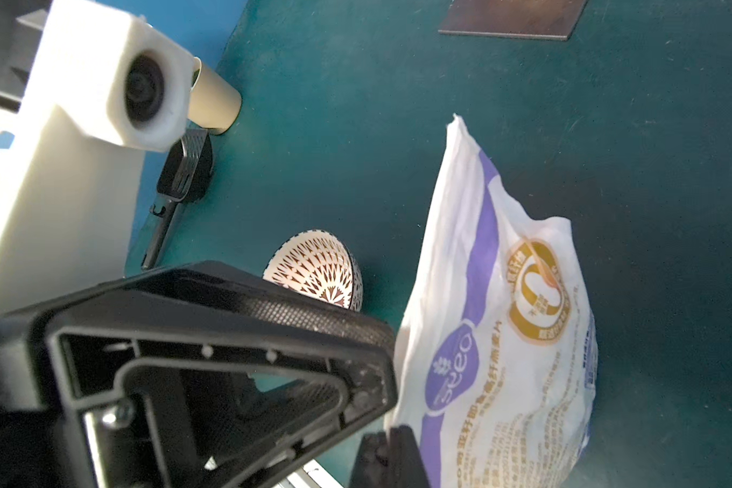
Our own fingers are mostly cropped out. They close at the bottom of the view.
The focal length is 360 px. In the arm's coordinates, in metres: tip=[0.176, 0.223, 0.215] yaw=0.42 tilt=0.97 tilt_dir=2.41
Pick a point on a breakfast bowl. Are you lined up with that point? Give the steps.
Breakfast bowl: at (311, 273)
Where the gripper would land, going straight down: (519, 436)
Error right in the image ≈ -0.173 m
Error up in the image ≈ 0.135 m
Image right, in the arm's axes = (cos(yaw), sin(yaw)) = (cos(0.42), sin(0.42)) = (0.913, 0.408)
Image up, in the arm's axes = (-sin(yaw), cos(yaw)) = (-0.408, 0.913)
Move = error right * image right + error up * image up = -0.173 * (0.913, 0.408) + 0.135 * (-0.408, 0.913) = (-0.213, 0.053) m
Target = tip + move = (0.176, 0.223) + (-0.213, 0.053) = (-0.037, 0.276) m
Length of the move = sqrt((-0.213)^2 + 0.053^2) = 0.219 m
Lined up (within 0.02 m)? 0.219 >= 0.02, so no
